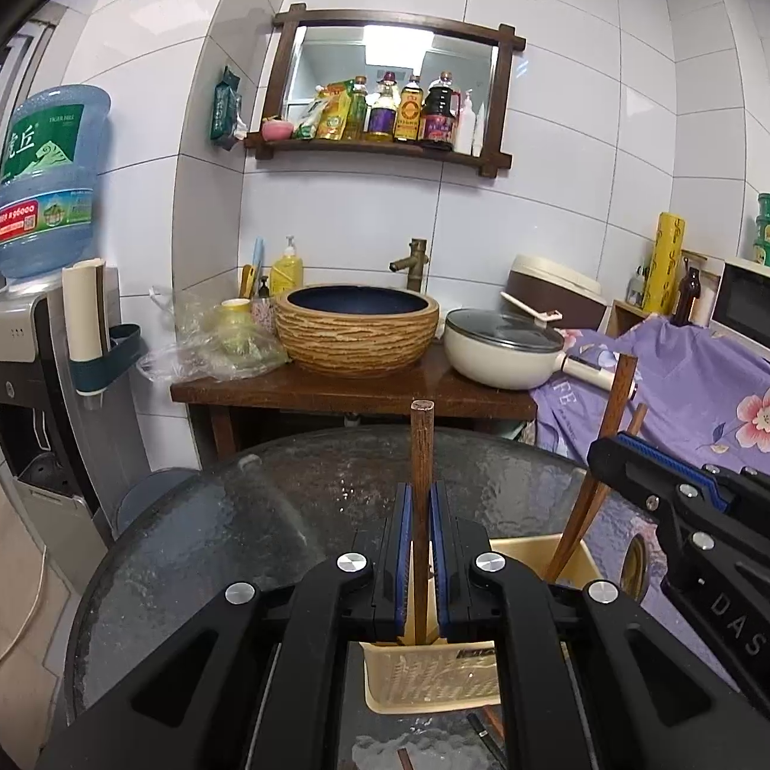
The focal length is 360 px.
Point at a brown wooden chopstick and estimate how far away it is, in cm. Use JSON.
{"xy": [422, 451], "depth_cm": 10.9}
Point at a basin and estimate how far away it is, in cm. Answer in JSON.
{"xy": [357, 332], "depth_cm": 67.8}
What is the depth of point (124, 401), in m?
0.653
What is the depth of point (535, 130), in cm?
88.1
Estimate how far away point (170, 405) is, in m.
0.718
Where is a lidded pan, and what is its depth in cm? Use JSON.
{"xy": [504, 350], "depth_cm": 71.9}
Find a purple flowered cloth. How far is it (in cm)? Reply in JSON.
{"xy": [720, 403], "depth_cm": 68.3}
